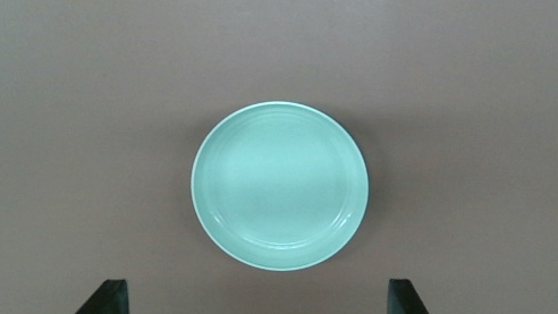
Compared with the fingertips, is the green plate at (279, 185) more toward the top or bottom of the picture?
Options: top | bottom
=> top
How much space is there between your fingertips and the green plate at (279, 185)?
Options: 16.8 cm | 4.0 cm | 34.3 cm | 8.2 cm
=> 34.3 cm
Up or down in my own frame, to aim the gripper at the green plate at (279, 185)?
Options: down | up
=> down
